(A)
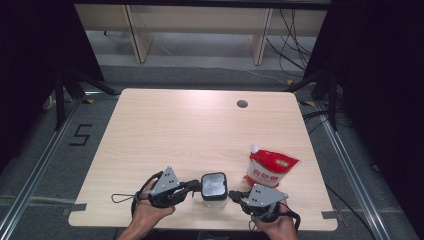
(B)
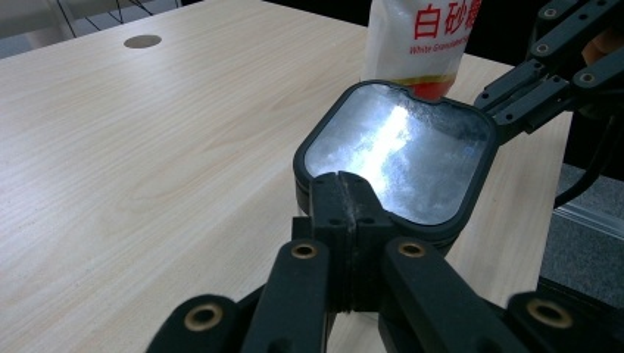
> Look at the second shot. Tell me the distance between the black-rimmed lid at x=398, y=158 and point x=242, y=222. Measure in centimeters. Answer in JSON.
{"estimate_cm": 13.1}
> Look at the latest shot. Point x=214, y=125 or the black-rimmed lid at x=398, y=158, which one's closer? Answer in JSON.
{"estimate": "black-rimmed lid at x=398, y=158"}
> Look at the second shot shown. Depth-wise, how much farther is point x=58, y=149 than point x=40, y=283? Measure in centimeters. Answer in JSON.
{"estimate_cm": 8.5}
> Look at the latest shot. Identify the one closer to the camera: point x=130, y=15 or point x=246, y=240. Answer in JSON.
{"estimate": "point x=246, y=240"}
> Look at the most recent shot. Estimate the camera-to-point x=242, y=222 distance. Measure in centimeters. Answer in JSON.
{"estimate_cm": 22.0}
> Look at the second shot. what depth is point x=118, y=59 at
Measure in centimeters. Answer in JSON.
{"estimate_cm": 39.4}
